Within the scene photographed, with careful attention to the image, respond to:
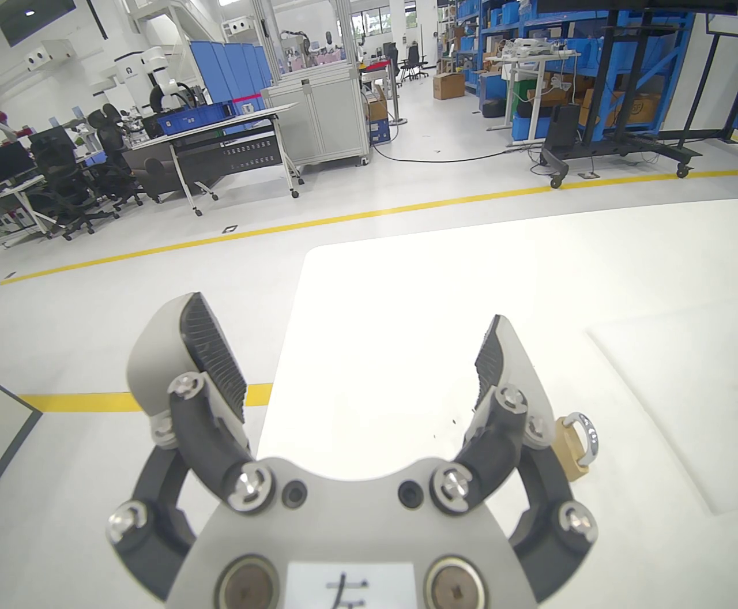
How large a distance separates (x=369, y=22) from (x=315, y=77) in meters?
4.995

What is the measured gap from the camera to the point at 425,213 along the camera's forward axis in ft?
6.898

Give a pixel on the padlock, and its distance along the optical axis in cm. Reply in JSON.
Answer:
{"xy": [571, 451], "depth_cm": 21.9}

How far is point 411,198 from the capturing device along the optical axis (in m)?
2.301

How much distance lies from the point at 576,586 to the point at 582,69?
3.510 meters

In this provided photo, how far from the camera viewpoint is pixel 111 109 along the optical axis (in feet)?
10.189

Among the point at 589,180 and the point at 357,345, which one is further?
the point at 589,180

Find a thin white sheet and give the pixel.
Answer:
(662, 375)

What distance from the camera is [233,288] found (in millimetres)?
1824

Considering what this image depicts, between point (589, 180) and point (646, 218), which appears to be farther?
point (589, 180)

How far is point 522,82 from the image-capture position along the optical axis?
2.915 m

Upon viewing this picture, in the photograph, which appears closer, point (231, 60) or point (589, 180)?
point (589, 180)

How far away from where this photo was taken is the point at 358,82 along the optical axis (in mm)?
2657

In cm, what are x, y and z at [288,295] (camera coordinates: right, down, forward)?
(-42.2, -6.2, 165.9)

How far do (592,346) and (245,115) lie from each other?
301.4cm

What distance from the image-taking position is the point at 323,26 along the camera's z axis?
2.587 meters

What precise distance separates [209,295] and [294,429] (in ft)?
5.809

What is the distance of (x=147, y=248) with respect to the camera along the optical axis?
2541 millimetres

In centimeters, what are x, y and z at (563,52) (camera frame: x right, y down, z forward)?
(174.3, -215.8, 211.9)
